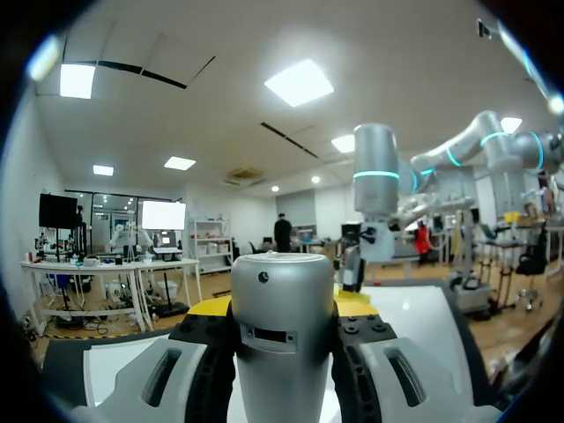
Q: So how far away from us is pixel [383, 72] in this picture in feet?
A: Approximately 4.6 ft.
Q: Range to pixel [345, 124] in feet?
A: Close to 8.6 ft.
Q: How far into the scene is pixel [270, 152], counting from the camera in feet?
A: Roughly 11.7 ft from the viewpoint.
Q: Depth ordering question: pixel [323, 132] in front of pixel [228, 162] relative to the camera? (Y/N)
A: Y
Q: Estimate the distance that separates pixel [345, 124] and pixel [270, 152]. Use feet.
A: Just about 5.2 ft.
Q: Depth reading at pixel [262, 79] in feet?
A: The depth is 5.4 ft.
